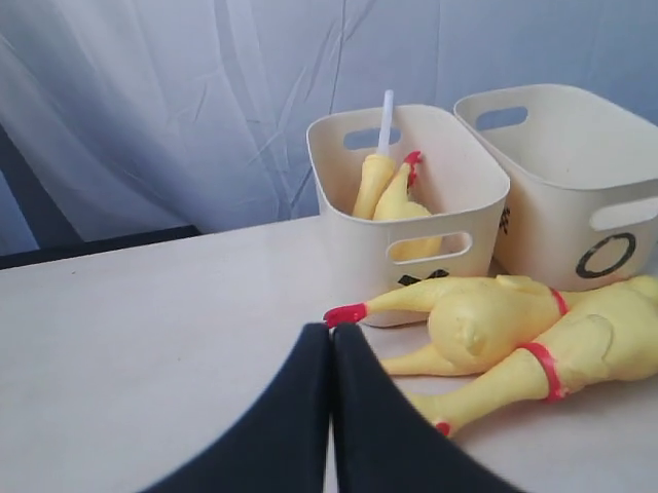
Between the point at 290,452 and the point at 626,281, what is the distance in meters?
0.549

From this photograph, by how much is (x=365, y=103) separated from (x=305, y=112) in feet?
0.307

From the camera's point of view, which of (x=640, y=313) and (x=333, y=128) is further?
(x=333, y=128)

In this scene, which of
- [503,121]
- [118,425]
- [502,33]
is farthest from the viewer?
[502,33]

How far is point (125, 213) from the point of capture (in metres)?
0.956

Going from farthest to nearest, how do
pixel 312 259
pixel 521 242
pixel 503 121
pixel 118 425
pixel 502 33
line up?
pixel 502 33
pixel 503 121
pixel 312 259
pixel 521 242
pixel 118 425

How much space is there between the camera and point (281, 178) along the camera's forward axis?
843mm

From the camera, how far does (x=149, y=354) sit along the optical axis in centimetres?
52.2

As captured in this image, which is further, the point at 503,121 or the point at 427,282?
the point at 503,121

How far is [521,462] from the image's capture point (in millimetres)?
407

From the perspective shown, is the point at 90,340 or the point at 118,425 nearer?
the point at 118,425

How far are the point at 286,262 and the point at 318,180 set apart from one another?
16.0cm

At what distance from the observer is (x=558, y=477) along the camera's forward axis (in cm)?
39.5

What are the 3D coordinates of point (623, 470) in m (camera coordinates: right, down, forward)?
(0.229, 0.192, 0.395)

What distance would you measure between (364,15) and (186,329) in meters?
0.477

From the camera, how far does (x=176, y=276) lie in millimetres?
622

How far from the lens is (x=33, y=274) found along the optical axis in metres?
0.643

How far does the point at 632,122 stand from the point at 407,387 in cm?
39.8

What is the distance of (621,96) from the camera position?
0.871 metres

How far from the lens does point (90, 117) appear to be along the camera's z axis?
31.14 inches

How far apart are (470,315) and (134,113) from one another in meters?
0.582

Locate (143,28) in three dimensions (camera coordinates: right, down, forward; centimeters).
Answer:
(-24.6, -26.0, 68.1)

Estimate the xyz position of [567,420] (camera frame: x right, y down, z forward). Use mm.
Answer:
(202, 167, 433)
